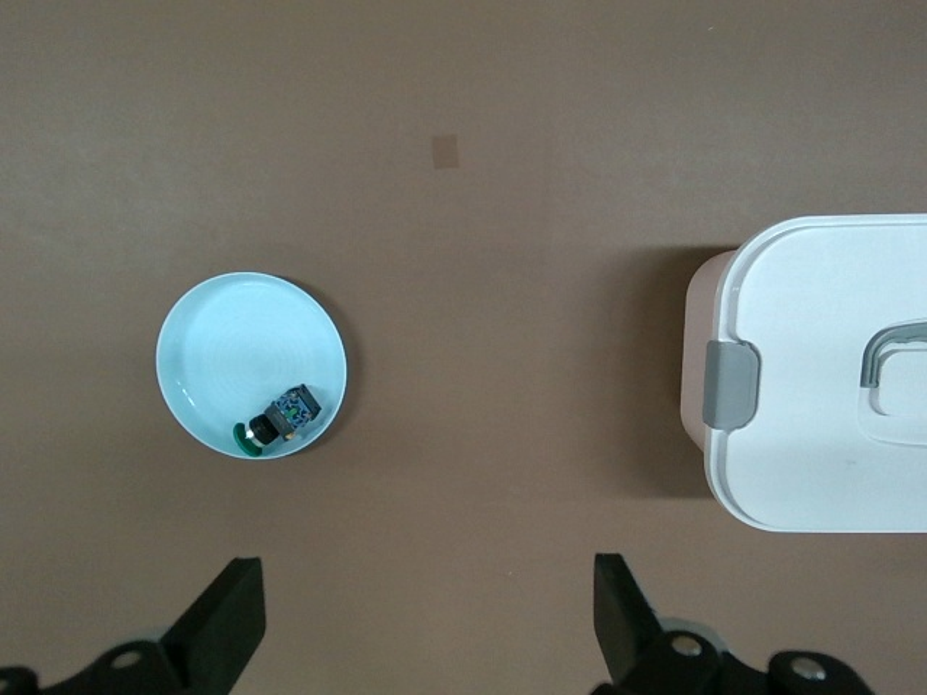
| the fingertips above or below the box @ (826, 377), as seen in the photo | below |
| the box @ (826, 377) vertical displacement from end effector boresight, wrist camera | 2.4 cm up |
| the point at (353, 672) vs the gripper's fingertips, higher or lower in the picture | lower |
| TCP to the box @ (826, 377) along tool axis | 24.4 cm |
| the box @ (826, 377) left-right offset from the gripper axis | 27.0 cm right |
